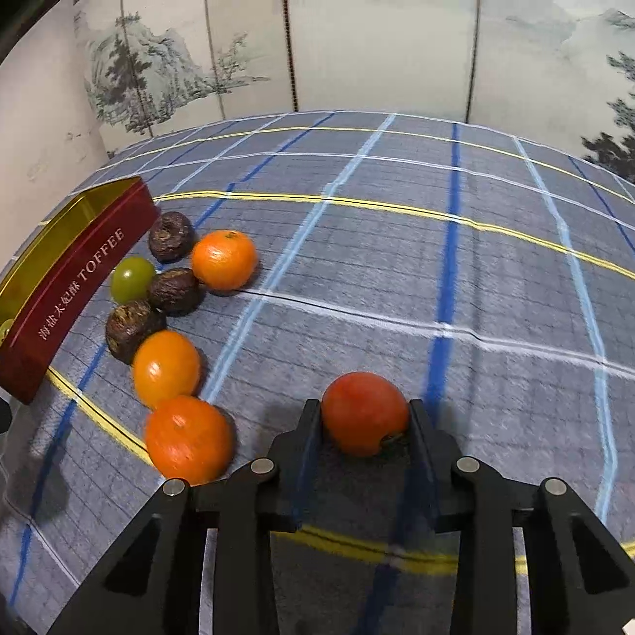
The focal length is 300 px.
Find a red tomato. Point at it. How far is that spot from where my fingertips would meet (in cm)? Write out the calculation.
Where the fingertips would meet: at (364, 414), depth ~ 12.9 cm
Red tomato: at (364, 413), depth ~ 9.9 cm
Forward = object depth - fingertip depth = 9.9 - 12.9 = -3.0 cm
Right of the fingertips ~ 0.0 cm
Down from the fingertips ~ -0.9 cm
Total distance = sqrt(forward**2 + right**2 + down**2) = sqrt((-3.0)**2 + 0.0**2 + (-0.9)**2) = 3.1 cm
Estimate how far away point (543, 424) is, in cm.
12.0
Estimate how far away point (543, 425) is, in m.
0.120
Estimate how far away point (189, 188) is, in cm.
27.3
